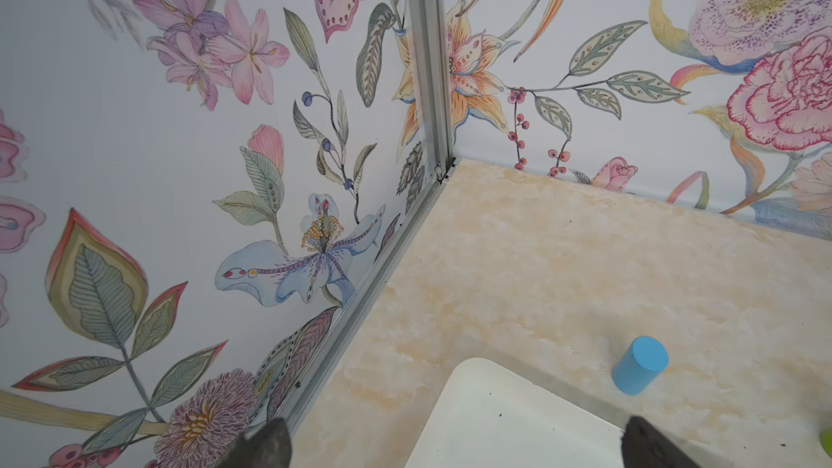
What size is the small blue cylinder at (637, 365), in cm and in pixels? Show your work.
Real size ≈ 5.8 cm
Edge pixels: (616, 386), (661, 343)
Size in the image = √((661 - 616)² + (386 - 343)²) = 62 px
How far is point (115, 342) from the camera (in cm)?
21.6
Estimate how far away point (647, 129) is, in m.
0.445
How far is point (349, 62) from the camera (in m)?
0.350
